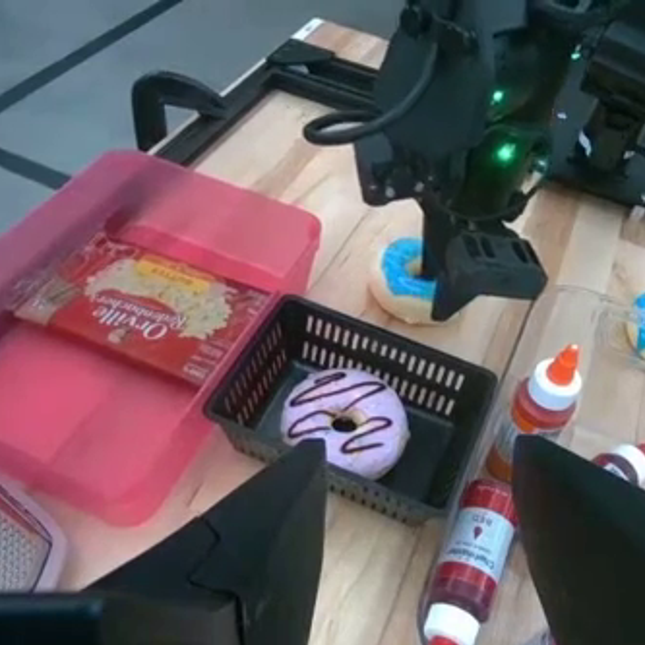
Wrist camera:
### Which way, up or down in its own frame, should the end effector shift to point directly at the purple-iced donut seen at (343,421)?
The gripper should go down.

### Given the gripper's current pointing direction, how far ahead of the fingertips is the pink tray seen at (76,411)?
28.3 centimeters.

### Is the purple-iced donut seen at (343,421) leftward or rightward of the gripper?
My answer: left.

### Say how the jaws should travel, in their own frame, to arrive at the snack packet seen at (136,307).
Shift 18.4 centimeters to the left, 7.0 centimeters down and 35.0 centimeters forward.

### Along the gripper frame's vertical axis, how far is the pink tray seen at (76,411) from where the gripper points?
The up/down offset of the pink tray seen at (76,411) from the tool axis, in the tool frame, is 12.3 centimeters down.

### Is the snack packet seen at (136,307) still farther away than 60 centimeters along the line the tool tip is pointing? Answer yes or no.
No

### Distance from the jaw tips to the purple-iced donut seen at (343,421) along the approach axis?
27.7 centimeters in the pointing direction.

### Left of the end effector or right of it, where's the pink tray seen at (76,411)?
The pink tray seen at (76,411)? left.

